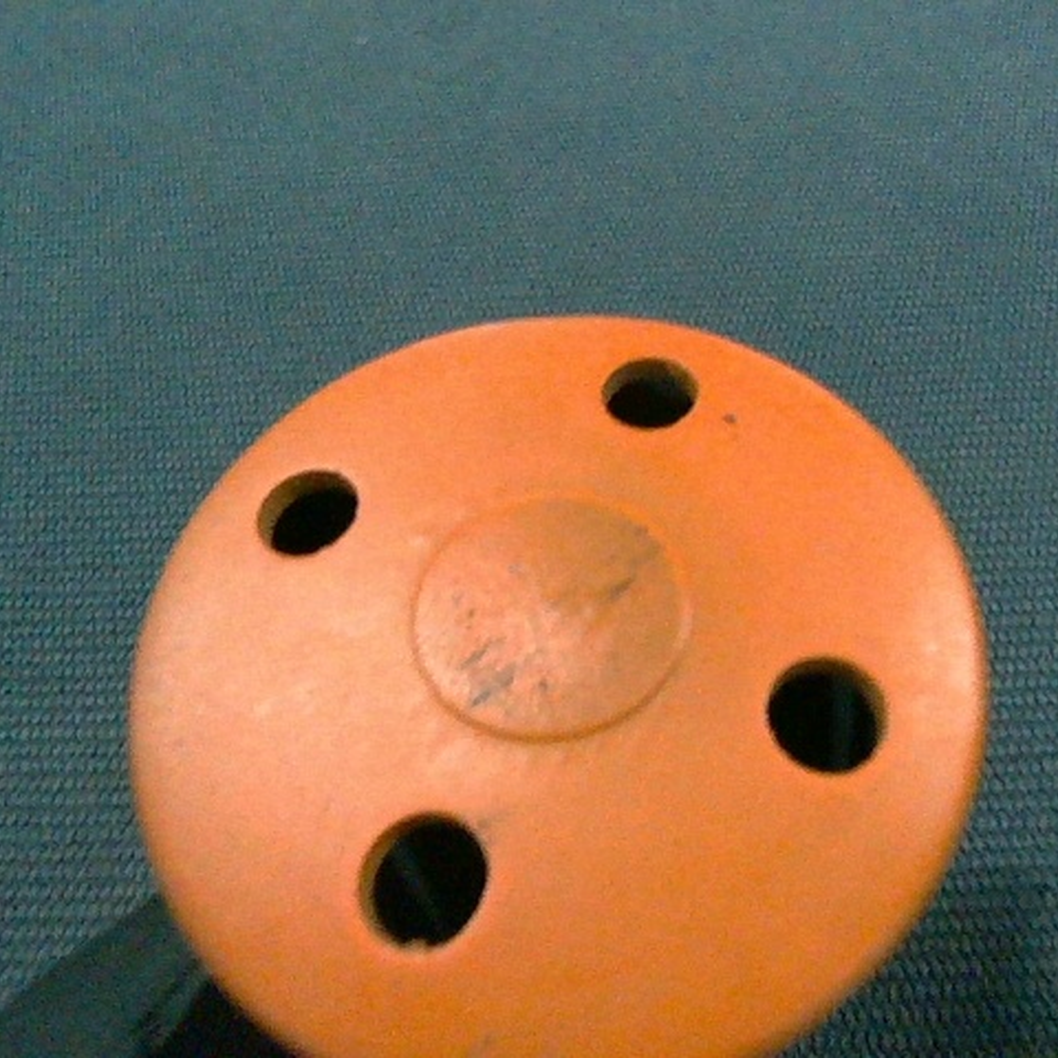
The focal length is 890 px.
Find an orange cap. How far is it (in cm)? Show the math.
Pixel: (558, 688)
Edges: (133, 687), (984, 687)
Size in the image = 984 − 133 = 851 px
Actual size ≈ 6.2 cm
Depth = focal length × actual size ÷ size in the image = 890 × 6.2 ÷ 851 = 6.5 cm
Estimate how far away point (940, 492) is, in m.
0.140
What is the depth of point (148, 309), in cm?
17.9
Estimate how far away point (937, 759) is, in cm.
6.2
